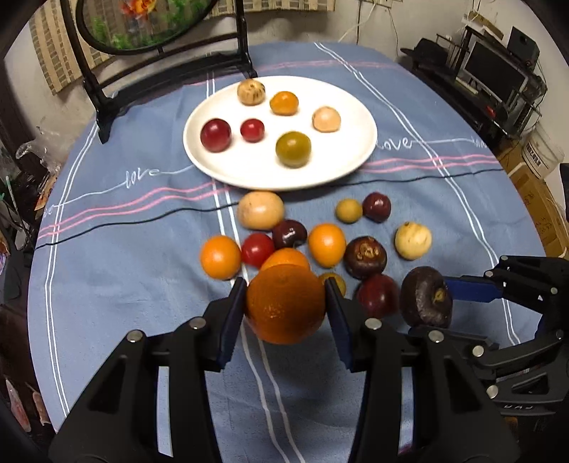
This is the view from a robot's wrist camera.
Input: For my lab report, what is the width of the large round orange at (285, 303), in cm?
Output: ~4.0 centimetres.
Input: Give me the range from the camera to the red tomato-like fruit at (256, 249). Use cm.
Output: ~18.2 centimetres.
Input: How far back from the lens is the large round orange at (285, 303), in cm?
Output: ~9.8 centimetres.
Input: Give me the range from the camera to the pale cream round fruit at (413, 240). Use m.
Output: ~0.180 metres.
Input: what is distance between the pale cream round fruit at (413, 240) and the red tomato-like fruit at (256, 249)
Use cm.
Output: ~14.5 centimetres.
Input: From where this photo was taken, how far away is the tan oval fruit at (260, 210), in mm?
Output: ~197 millimetres.
